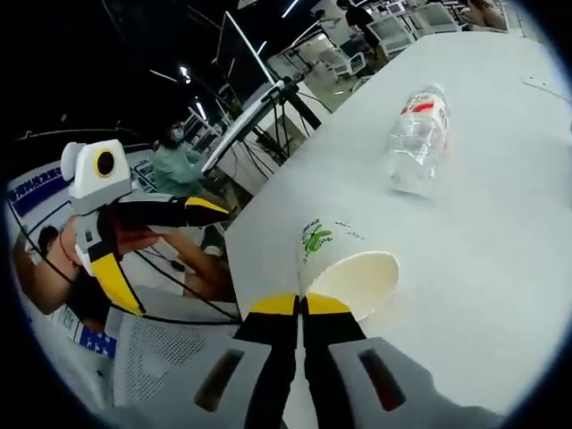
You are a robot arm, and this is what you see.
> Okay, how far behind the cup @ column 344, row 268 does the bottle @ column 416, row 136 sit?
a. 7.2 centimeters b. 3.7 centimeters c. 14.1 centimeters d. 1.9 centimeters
b
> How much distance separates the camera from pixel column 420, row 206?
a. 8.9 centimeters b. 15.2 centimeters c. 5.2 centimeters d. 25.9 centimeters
b
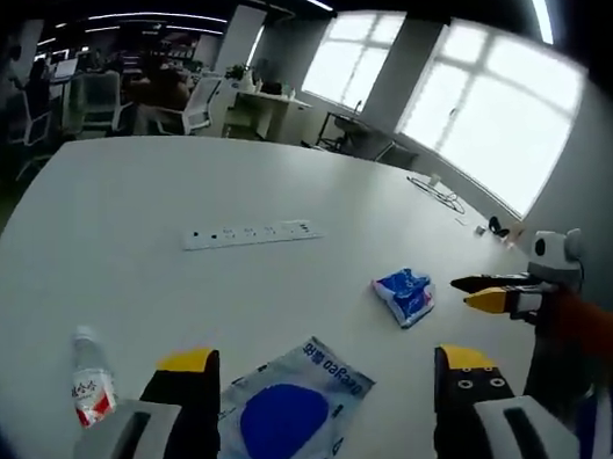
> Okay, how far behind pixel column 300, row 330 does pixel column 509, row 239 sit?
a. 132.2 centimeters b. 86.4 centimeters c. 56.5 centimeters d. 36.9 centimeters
b
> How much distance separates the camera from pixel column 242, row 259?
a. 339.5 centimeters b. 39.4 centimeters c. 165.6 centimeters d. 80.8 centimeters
b
